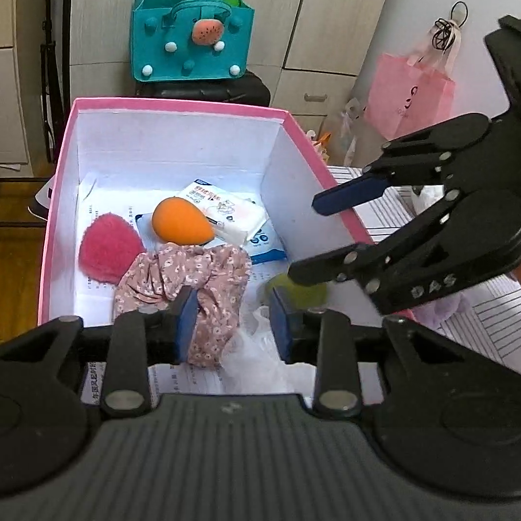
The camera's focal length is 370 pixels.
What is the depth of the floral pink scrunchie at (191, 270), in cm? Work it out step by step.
True span: about 9.1 cm
Opposite edges: (132, 262), (239, 319)
Span in pixels = sqrt((239 - 132)^2 + (319 - 262)^2) = 121 px
Distance = focal length * true span / span in pixels = 370 * 9.1 / 121 = 27.8 cm
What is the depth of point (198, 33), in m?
0.771
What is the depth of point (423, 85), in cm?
92.2
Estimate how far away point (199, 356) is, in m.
0.242
